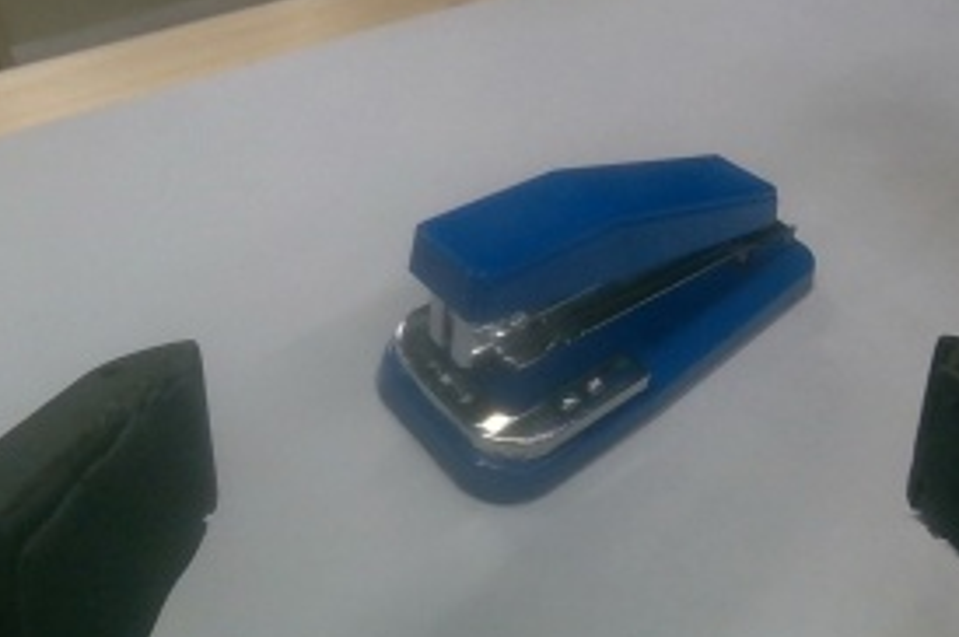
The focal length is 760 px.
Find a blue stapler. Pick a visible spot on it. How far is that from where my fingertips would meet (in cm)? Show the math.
Where the fingertips would meet: at (548, 372), depth ≈ 11.4 cm
Blue stapler: at (603, 278), depth ≈ 17.5 cm
Ahead = object depth − fingertip depth = 17.5 − 11.4 = 6.1 cm
Right of the fingertips ≈ 1.8 cm
Down from the fingertips ≈ -1.8 cm
Straight-line distance = √(ahead² + right² + down²) = √(6.1² + 1.8² + (-1.8)²) = 6.6 cm
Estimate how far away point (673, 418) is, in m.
0.197
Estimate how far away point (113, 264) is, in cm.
23.0
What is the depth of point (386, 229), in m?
0.249
